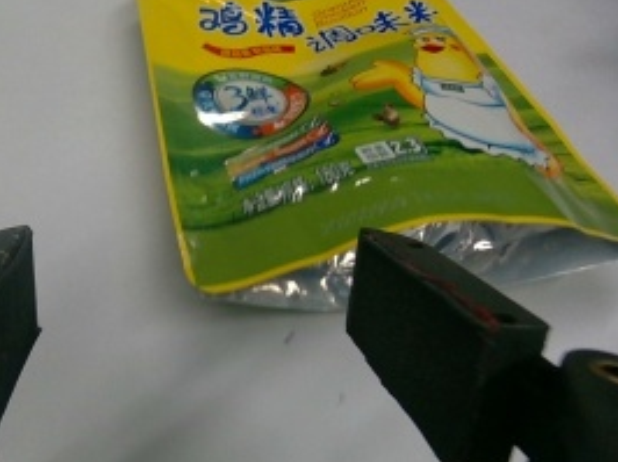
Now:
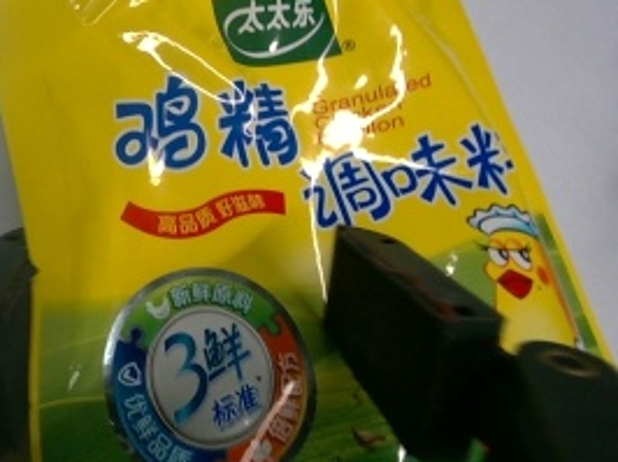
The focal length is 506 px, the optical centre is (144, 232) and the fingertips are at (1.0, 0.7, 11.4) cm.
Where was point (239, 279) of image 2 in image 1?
[265, 73]
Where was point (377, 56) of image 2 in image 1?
out of view
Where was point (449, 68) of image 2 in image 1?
out of view
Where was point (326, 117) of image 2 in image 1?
[320, 16]
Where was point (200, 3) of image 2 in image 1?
out of view
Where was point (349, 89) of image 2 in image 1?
[334, 3]
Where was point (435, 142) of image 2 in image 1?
[387, 12]
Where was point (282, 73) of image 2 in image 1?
[293, 2]
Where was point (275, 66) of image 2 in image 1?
[289, 0]
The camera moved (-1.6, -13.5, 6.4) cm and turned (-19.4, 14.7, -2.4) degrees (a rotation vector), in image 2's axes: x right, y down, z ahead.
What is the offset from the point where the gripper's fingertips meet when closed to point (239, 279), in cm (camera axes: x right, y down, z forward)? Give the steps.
Same point in image 1: (265, 73)
Lens distortion: small
Without the rotation = (265, 73) rotated by (19.4, -14.7, 2.4) degrees = (153, -134)
Disparity in y = -134 - 279 = -413 px
Pixels from centre = -134 - 232 = -366 px
Depth = (focal length * move down - pixels from centre * move ahead) / disparity = (506 * (-13.5) - (-366) * 6.4) / (-413) = (-6831 - (-2342.4)) / (-413) = -4488.6 / (-413) = 10.9 cm
Right of the camera = (x - centre x) * depth / focal length = (239 - 144) * 10.9 / 506 = 2.0 cm
Down from the camera = (y - centre y) * depth / focal length = (279 - 232) * 10.9 / 506 = 1.0 cm
From the fingertips = (right, down, depth) - fingertips = (2.0, 1.0, 10.9) - (1.0, 0.7, 11.4) = (1.0, 0.3, -0.5) cm
Between the fingers? yes
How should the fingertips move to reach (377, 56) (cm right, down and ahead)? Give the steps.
Same point in image 1: out of view, so can't triangulate
Estimated depth ~ 13.0 cm
Right of the camera = (x - centre x) * depth / focal length = (377 - 144) * 13.0 / 506 = 6.0 cm
Down from the camera = (y - centre y) * depth / focal length = (56 - 232) * 13.0 / 506 = -4.5 cm
From the fingertips = (right, down, depth) - fingertips = (6.0, -4.5, 13.0) - (1.0, 0.7, 11.4) = (5.0, -5.2, 1.6) cm
Between the fingers? no
